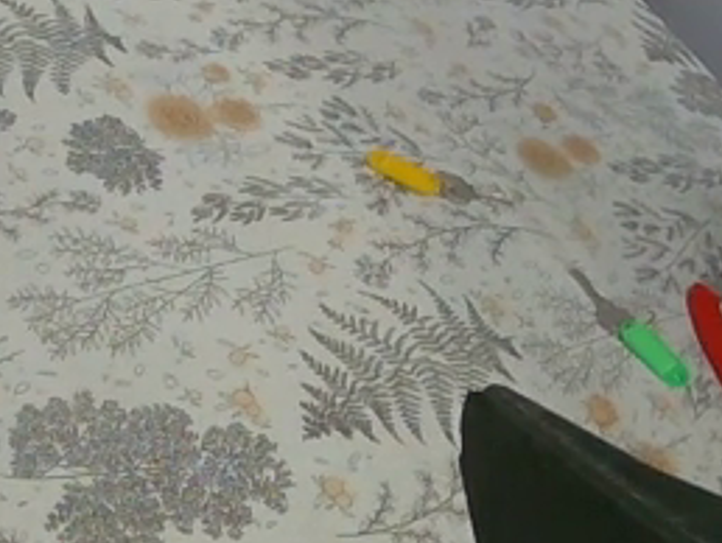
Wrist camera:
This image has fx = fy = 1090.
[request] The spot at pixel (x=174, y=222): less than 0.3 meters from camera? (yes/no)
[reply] no
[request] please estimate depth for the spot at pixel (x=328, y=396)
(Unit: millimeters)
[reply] 548
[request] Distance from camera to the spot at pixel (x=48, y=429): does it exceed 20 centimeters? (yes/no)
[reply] yes
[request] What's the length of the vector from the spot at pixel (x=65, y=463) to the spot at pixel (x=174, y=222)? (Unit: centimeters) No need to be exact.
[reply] 17
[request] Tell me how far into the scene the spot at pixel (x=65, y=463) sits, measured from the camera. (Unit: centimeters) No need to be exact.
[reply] 46
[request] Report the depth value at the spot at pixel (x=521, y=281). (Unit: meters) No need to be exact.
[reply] 0.67
